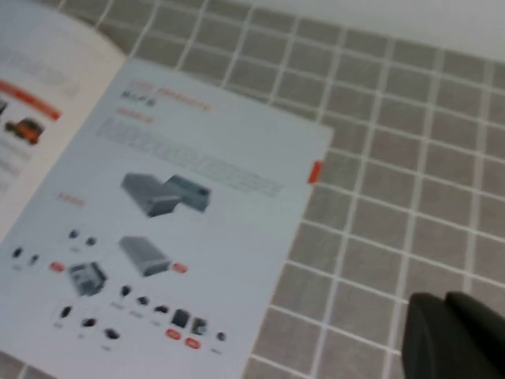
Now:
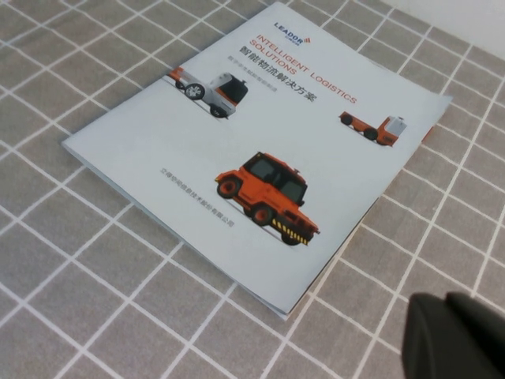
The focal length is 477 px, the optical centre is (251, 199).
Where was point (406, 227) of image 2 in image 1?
[303, 295]
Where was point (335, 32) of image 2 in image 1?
[195, 65]
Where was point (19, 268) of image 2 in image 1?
out of view
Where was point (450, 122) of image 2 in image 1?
[334, 142]
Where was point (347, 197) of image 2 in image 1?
[238, 283]
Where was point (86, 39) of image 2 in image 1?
out of view
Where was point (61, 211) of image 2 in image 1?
out of view
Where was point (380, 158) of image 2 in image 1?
[266, 218]
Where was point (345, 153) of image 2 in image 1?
[228, 227]
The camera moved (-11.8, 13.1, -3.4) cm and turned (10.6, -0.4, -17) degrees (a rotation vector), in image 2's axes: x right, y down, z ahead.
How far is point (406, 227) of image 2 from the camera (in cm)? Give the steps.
Match in image 1: (303, 295)
Lens distortion: small
With the camera's turn undone = (303, 295) rotated by (-10.6, 0.4, 17) degrees = (264, 403)
Disparity in y = 403 - 227 = 176 px
Pixels from centre = 403 - 199 = 204 px
Depth = (focal length * move down - pixels from centre * move ahead) / disparity = (477 * 13.1 - 204 * (-3.4)) / 176 = (6248.7 - (-693.6)) / 176 = 6942.3 / 176 = 39.4 cm
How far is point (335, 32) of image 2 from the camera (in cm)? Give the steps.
Match in image 1: (195, 65)
Lens distortion: small
With the camera's turn undone = (195, 65) rotated by (-10.6, 0.4, 17) degrees = (228, 146)
Disparity in y = 146 - 32 = 114 px
Pixels from centre = 146 - 199 = -53 px
Depth = (focal length * move down - pixels from centre * move ahead) / disparity = (477 * 13.1 - (-53) * (-3.4)) / 114 = (6248.7 - 180.2) / 114 = 6068.5 / 114 = 53.2 cm
